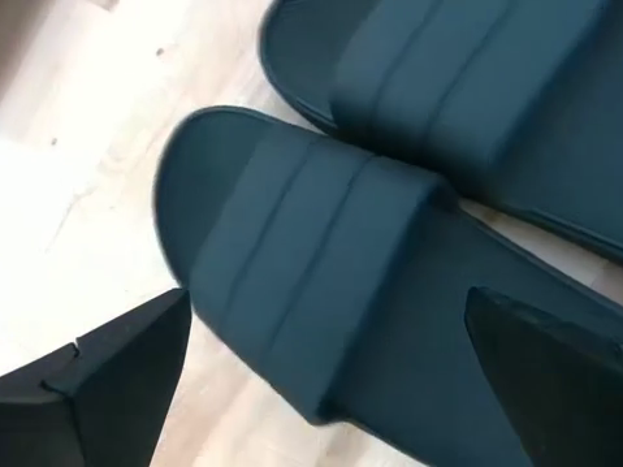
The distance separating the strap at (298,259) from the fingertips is 33 millimeters.
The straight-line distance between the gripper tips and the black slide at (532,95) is 82 millimeters.
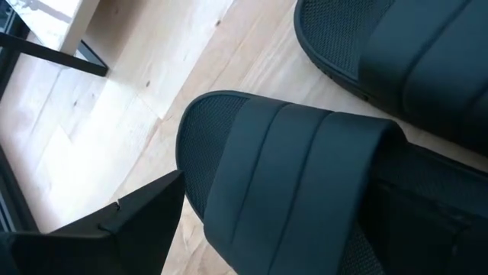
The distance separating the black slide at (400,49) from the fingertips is 74 millimeters.
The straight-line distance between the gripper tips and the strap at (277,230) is 20 millimeters.
